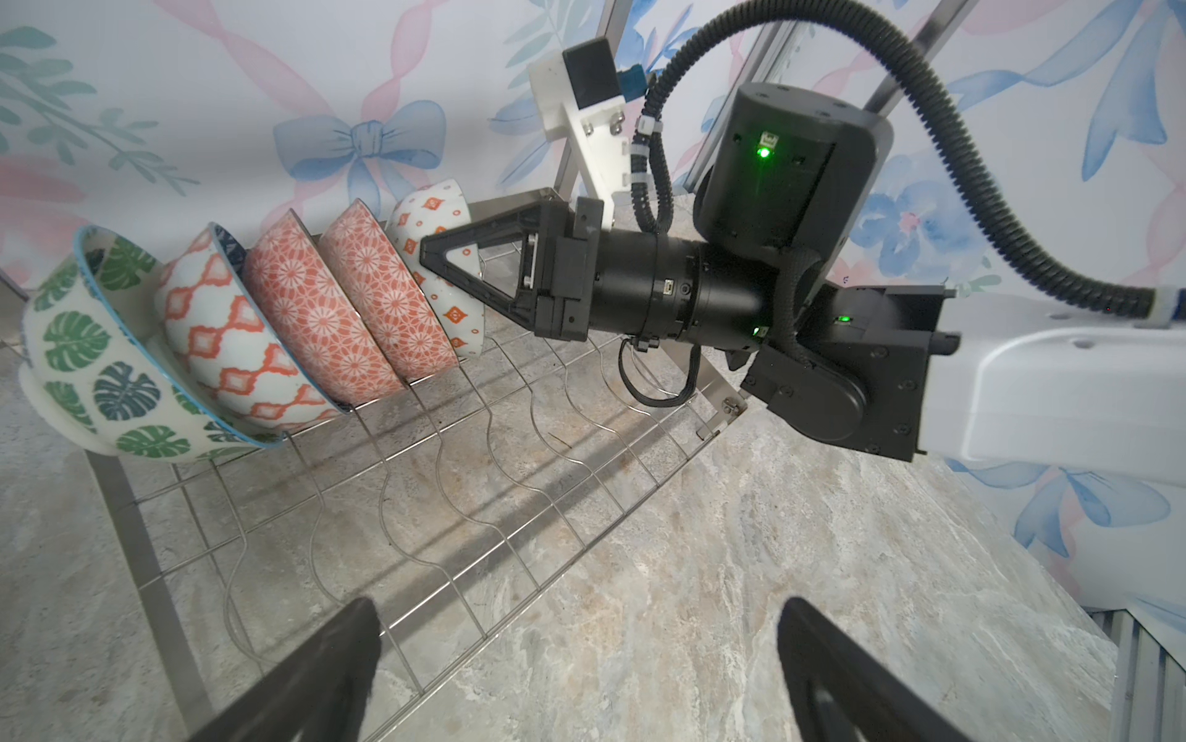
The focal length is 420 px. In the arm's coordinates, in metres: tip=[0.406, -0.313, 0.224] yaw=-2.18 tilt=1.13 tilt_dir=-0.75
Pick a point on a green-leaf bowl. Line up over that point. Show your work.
Green-leaf bowl: at (96, 359)
Where the gripper would land: (484, 679)
Gap right in the picture ≈ -0.178 m
Gap up in the picture ≈ 0.091 m
Picture right, in the arm's axes = (cos(yaw), sin(yaw)) = (cos(-2.18), sin(-2.18)) = (-0.572, -0.820)
Picture up, in the arm's axes = (-sin(yaw), cos(yaw)) = (0.820, -0.572)
Move = gap right * picture right + gap up * picture up = -0.178 * (-0.572, -0.820) + 0.091 * (0.820, -0.572) = (0.176, 0.094) m
New position = tip + move = (0.406, -0.313) + (0.176, 0.094) = (0.582, -0.219) m
Distance to move = sqrt(0.176^2 + 0.094^2) = 0.200 m
Lined up to begin with (within 0.02 m)? 0.200 >= 0.02, so no
